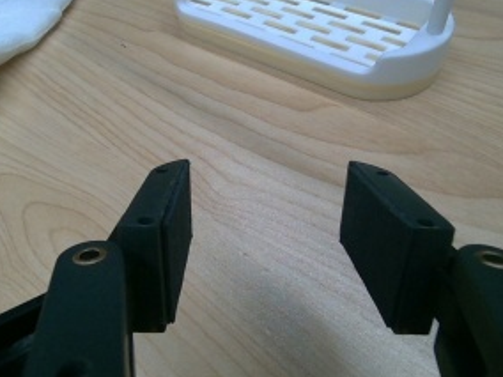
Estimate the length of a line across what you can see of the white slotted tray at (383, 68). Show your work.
Real size ≈ 14.1 cm
Opposite edges: (192, 33), (452, 33)
Size in pixels = 452 - 192 = 260 px
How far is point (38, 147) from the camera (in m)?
0.191
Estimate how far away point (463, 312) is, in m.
0.064
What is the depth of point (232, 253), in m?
0.145
